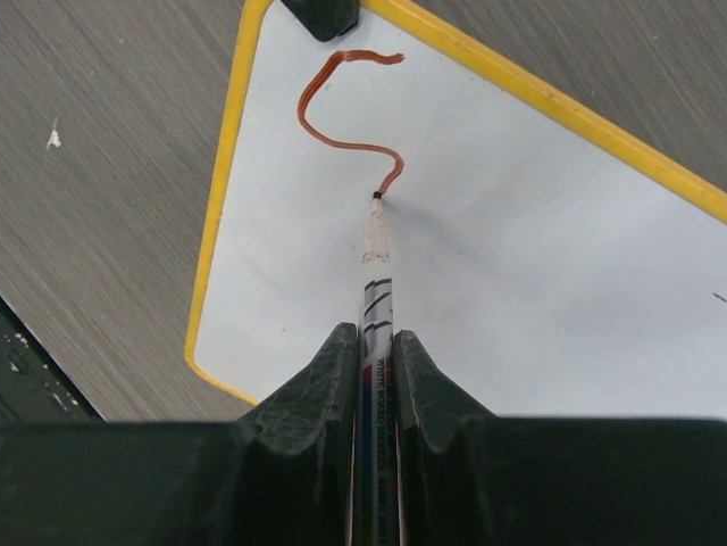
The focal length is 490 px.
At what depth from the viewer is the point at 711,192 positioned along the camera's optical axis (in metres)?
0.13

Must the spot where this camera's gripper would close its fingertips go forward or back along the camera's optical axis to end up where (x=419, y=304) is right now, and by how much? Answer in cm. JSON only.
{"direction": "forward", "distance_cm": 6.8}

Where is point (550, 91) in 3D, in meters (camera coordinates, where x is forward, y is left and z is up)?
(0.131, -0.051, 0.049)

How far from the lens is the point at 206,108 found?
35.4 centimetres

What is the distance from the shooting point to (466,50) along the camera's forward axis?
12.9cm

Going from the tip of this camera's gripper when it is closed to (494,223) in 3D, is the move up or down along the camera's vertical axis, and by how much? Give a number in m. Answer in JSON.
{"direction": "up", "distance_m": 0.037}

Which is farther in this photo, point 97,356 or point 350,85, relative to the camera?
point 97,356

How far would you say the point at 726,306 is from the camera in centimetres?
16.0

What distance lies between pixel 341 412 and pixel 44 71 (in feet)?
1.24

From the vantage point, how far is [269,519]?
4.8cm

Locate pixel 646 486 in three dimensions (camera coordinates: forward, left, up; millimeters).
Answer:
(30, -18, -14)

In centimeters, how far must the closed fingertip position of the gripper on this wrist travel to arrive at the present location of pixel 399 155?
6.0

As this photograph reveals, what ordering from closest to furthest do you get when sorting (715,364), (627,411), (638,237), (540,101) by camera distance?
1. (540,101)
2. (638,237)
3. (715,364)
4. (627,411)

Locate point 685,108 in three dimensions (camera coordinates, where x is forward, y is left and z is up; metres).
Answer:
(0.362, -0.246, 0.125)

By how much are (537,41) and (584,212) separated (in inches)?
10.19

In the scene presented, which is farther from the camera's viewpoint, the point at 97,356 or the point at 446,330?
the point at 97,356

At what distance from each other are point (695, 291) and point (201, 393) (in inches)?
12.62

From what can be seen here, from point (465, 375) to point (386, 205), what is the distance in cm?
11.1

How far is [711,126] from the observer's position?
0.36m

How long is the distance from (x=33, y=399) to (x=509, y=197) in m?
0.37

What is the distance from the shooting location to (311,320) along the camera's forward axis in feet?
0.85

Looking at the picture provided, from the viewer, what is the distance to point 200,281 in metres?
0.25

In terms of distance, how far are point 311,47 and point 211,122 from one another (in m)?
0.23

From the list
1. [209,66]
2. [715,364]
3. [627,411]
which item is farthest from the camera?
[209,66]

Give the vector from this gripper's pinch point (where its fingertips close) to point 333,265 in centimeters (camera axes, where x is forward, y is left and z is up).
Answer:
(7.0, 1.7, 2.3)

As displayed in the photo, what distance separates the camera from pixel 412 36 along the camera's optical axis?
5.16 inches

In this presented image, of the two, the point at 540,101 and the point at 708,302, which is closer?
the point at 540,101
